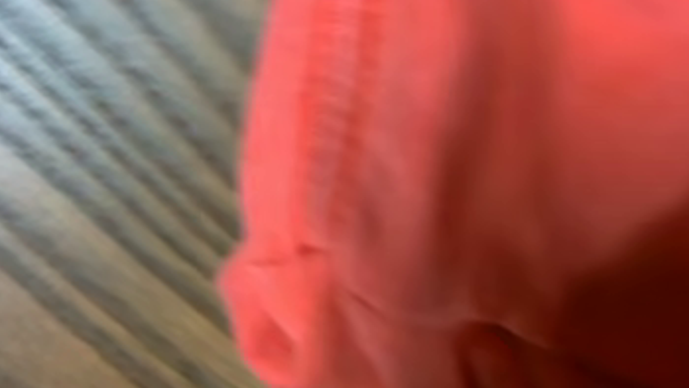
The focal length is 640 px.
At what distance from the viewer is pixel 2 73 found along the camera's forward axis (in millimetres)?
104

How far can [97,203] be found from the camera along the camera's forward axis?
0.111 m

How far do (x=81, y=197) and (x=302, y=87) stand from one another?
0.138 ft

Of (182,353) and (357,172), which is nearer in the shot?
(357,172)

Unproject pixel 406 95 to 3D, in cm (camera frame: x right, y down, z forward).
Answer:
(0.9, -1.4, 9.4)

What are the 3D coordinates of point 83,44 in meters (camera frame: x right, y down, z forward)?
(-0.038, -0.022, 0.101)

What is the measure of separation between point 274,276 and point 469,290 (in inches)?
1.27

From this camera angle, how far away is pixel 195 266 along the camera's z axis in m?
0.114

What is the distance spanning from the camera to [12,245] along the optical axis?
116mm

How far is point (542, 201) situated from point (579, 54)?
23mm

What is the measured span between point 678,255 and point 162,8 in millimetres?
87

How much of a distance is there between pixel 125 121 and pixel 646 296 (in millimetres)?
87

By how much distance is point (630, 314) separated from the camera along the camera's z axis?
0.098 meters

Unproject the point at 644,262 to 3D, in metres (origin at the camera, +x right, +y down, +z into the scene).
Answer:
(0.048, 0.011, 0.097)

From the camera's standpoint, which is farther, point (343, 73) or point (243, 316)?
point (243, 316)

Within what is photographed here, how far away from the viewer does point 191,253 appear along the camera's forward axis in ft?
0.371

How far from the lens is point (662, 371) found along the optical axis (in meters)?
0.098

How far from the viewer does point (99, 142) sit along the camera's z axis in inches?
4.22

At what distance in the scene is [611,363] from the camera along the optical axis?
99 mm

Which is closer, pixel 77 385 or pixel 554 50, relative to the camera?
pixel 554 50
